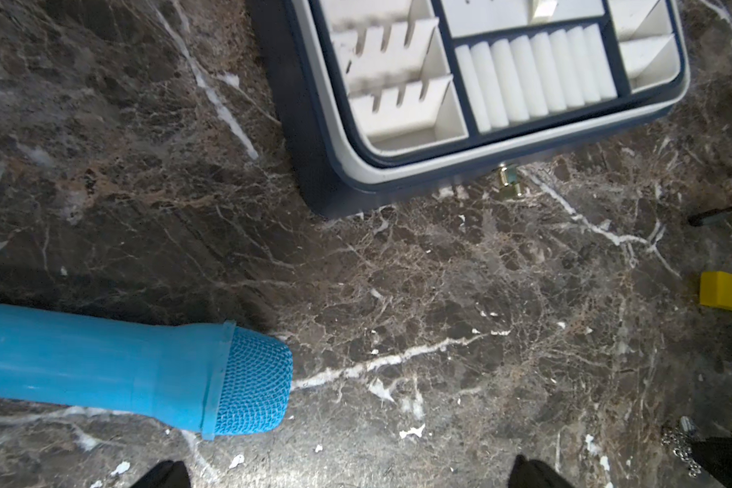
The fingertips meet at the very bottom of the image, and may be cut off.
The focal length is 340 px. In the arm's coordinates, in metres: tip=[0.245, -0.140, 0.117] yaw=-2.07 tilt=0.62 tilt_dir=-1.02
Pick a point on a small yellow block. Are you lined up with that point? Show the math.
Small yellow block: at (729, 290)
Spot straight below the gripper: (287, 389)
Offset right in the image ~ 0.398 m
Offset up in the image ~ 0.056 m
Image right, in the arm's axes = (cos(yaw), sin(yaw)) = (cos(-2.07), sin(-2.07)) = (-0.479, -0.878)
Image up, in the arm's axes = (-sin(yaw), cos(yaw)) = (0.878, -0.479)
Move = offset right * image right + offset up * image up = 0.398 * (-0.479, -0.878) + 0.056 * (0.878, -0.479) = (-0.141, -0.376) m
New position = tip + move = (0.245, -0.140) + (-0.141, -0.376) = (0.104, -0.516) m
Distance to move = sqrt((-0.141)**2 + (-0.376)**2) = 0.402 m
Lined up (within 0.02 m)? 0.402 >= 0.02, so no
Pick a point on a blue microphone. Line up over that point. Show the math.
Blue microphone: at (204, 377)
Spot straight below the gripper: (287, 389)
Offset right in the image ~ -0.042 m
Offset up in the image ~ 0.018 m
Image right, in the arm's axes = (cos(yaw), sin(yaw)) = (cos(-2.07), sin(-2.07)) = (-0.479, -0.878)
Image up, in the arm's axes = (-sin(yaw), cos(yaw)) = (0.878, -0.479)
Move = offset right * image right + offset up * image up = -0.042 * (-0.479, -0.878) + 0.018 * (0.878, -0.479) = (0.036, 0.028) m
New position = tip + move = (0.245, -0.140) + (0.036, 0.028) = (0.281, -0.112) m
Distance to move = sqrt(0.036**2 + 0.028**2) = 0.046 m
Lined up already (within 0.02 m)? 0.046 >= 0.02, so no
